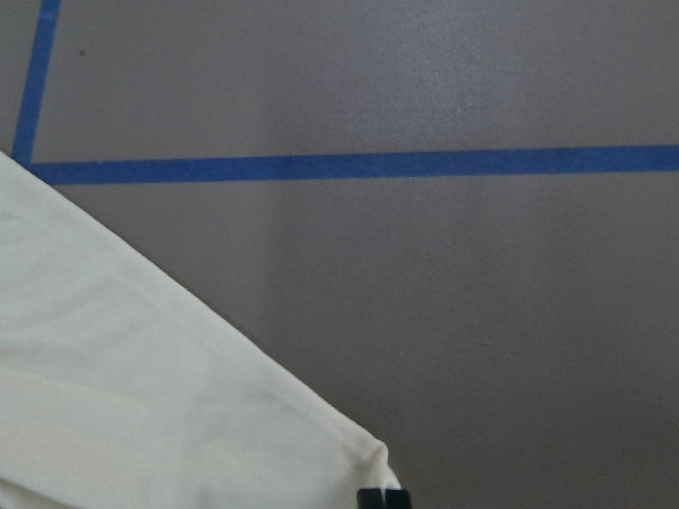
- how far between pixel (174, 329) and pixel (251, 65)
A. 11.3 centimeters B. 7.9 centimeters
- A
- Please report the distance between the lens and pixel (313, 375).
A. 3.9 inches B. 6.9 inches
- B
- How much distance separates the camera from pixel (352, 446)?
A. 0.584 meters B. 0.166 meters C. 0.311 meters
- B
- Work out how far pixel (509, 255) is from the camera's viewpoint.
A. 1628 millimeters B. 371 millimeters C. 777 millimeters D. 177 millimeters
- D
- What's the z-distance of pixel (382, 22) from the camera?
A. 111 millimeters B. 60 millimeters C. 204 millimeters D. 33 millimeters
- C
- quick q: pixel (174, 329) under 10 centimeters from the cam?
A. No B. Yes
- A
